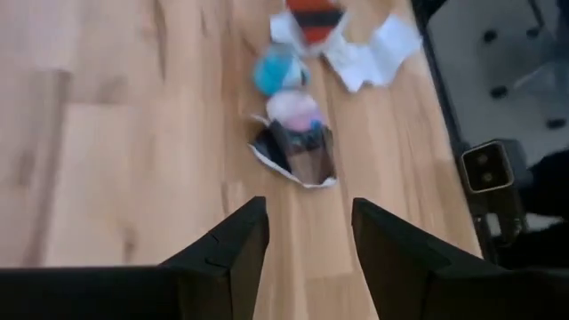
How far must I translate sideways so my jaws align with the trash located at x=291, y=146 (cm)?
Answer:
0.7 cm to the left
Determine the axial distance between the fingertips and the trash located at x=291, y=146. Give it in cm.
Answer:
12.9 cm
